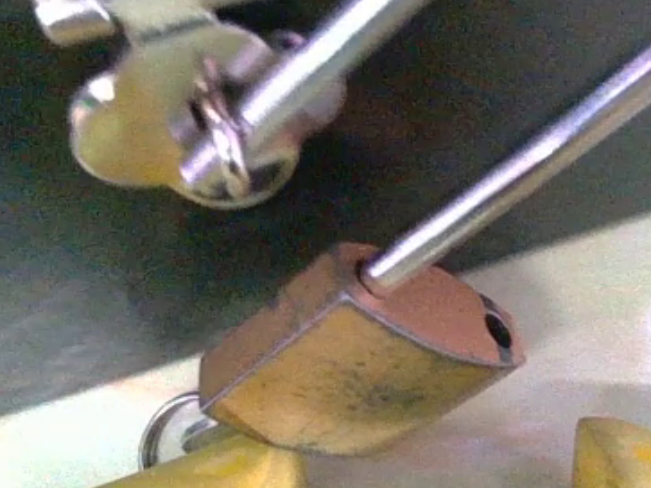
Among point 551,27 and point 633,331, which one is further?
point 633,331

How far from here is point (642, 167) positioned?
9.7cm

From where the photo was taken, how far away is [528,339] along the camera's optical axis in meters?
0.107

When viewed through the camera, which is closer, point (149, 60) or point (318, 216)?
point (149, 60)

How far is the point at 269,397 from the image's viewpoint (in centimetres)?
8.0

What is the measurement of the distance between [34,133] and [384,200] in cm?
3.9

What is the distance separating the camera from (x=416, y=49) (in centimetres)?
6.4

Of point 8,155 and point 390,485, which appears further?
point 390,485

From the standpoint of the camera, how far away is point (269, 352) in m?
0.077

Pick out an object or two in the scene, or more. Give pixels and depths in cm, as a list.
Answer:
- brass padlock (352,372): 7.7 cm
- key (167,431): 10.8 cm

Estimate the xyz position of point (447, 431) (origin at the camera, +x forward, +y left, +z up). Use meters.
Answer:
(0.102, -0.018, -0.027)

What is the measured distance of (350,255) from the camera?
0.250 ft

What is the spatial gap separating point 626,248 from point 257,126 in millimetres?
76

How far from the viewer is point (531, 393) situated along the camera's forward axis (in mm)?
103

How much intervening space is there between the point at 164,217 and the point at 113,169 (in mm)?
13

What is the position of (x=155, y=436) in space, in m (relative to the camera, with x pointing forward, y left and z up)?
(0.108, 0.024, -0.028)

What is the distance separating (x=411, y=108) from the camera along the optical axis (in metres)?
0.071

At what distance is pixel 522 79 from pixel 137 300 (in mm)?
54
